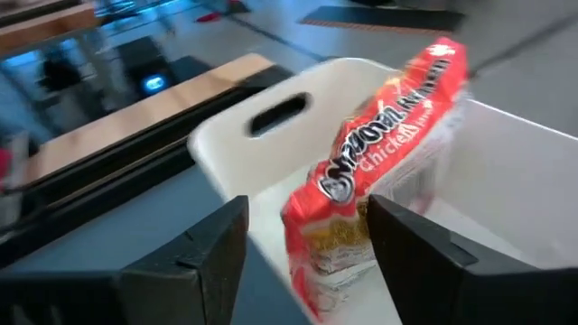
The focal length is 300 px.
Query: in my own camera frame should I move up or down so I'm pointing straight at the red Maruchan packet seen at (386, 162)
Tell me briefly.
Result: Up, in the image.
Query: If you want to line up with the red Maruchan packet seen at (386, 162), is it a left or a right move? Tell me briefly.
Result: Right, no doubt.
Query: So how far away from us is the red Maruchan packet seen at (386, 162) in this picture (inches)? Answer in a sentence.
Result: It's about 4.3 inches away.
